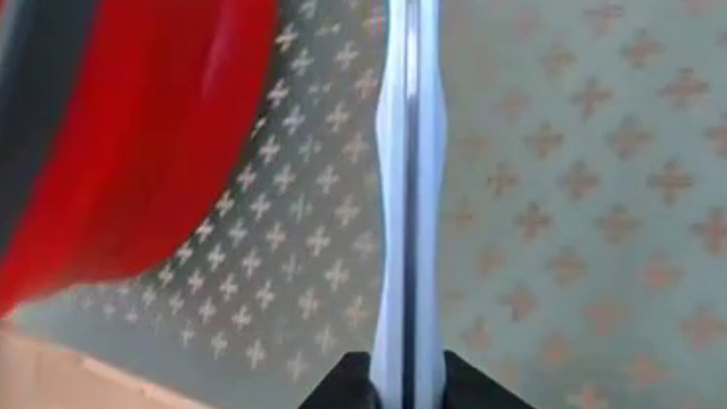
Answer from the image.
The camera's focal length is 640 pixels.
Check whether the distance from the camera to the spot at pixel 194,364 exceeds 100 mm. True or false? True
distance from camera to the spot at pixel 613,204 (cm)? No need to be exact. Approximately 12 cm.
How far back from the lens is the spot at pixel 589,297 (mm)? 115 mm or so.
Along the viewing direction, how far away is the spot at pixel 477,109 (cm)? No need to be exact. Somewhere near 14 cm.
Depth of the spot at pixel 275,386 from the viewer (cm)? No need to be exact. The camera is 16 cm from the spot at pixel 275,386.
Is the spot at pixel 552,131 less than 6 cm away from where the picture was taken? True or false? False
